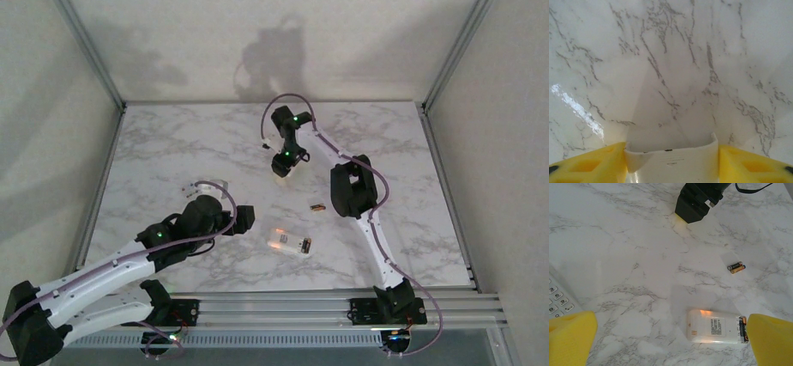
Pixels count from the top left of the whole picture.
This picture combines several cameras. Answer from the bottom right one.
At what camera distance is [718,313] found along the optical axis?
0.27 m

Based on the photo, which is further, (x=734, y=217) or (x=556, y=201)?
(x=734, y=217)

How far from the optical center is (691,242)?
32.6 centimetres

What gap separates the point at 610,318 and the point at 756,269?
1.139 ft

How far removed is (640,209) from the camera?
30.8 cm

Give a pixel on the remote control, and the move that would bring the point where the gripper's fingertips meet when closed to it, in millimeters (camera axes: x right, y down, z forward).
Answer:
(557, 296), offset (-145, -1, 93)

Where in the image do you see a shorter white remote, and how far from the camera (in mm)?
(714, 326), 257 mm

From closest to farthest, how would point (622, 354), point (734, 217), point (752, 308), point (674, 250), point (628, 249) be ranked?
1. point (622, 354)
2. point (628, 249)
3. point (674, 250)
4. point (752, 308)
5. point (734, 217)

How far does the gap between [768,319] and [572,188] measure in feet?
1.15

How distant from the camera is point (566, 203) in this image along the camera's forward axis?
0.26 meters

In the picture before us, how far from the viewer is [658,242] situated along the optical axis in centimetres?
29.6

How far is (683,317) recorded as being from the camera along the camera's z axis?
0.26 metres

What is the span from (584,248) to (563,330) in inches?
8.20

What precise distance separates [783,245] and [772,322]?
482 millimetres

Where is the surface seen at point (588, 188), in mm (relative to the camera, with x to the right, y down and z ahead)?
(-156, -162, 281)

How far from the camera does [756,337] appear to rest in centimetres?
8.5

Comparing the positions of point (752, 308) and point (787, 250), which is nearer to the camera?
point (752, 308)

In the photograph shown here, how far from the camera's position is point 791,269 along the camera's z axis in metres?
0.42

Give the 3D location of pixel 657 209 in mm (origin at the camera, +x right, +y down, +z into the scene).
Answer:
(-27, -139, 323)
